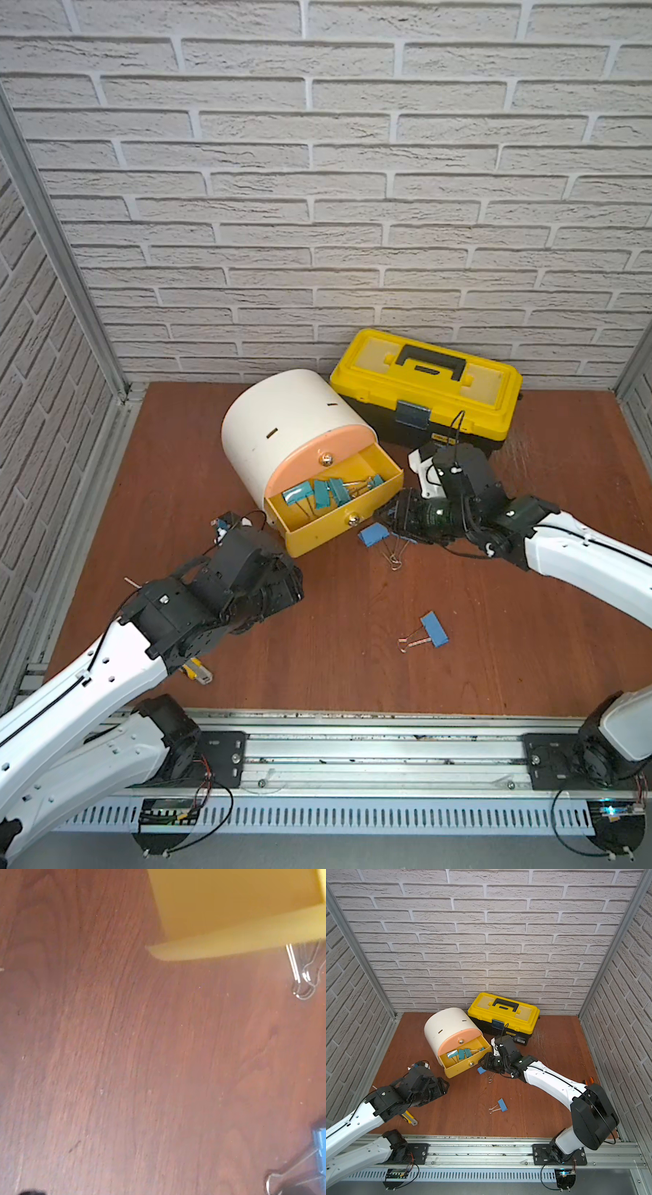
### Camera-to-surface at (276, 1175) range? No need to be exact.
318 mm

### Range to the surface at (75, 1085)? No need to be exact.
236 mm

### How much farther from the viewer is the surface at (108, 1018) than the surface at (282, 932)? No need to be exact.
153 mm

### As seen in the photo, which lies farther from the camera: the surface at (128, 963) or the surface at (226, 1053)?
the surface at (226, 1053)

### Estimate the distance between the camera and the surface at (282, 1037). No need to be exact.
310 mm

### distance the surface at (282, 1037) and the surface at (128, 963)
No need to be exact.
138 mm

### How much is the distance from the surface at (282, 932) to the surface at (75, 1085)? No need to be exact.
174 mm

